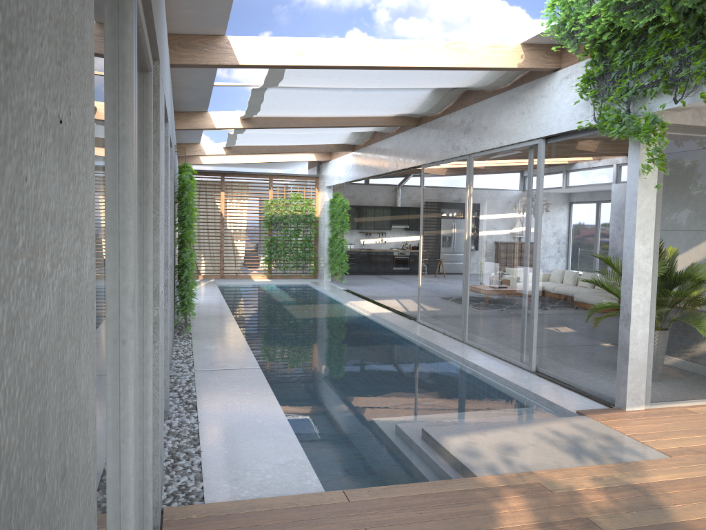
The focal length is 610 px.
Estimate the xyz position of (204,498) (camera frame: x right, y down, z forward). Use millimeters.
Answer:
(-905, 1421, 3723)

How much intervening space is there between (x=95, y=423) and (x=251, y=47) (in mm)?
5492

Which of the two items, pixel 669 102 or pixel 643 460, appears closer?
pixel 643 460

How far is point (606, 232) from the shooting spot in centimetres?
609

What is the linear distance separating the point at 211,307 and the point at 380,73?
21.2 ft

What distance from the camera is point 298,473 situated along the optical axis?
412 centimetres

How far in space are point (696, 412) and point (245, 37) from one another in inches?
216

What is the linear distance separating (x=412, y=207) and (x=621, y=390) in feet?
50.4

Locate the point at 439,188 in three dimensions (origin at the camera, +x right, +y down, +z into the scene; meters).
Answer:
(1.39, -1.24, 9.84)

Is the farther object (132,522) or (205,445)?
(205,445)

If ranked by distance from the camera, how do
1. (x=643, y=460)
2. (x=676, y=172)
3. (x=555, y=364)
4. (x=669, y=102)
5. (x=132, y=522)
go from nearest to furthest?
(x=132, y=522) < (x=643, y=460) < (x=669, y=102) < (x=676, y=172) < (x=555, y=364)

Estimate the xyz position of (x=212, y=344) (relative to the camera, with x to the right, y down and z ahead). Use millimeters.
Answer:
(-1919, 1084, 8322)

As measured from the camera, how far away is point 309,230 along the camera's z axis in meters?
18.3

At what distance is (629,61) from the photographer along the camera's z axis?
538 centimetres

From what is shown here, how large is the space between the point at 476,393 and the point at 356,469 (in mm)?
2434

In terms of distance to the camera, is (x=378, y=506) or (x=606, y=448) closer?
(x=378, y=506)

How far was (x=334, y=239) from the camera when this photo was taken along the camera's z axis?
1707 centimetres

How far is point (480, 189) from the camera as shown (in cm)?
848

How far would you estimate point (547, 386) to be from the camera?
6.62m

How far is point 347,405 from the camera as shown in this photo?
19.5ft

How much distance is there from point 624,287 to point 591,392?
4.11 feet

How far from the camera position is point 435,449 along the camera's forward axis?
482 cm

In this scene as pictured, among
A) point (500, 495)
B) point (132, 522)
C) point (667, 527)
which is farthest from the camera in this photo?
point (500, 495)
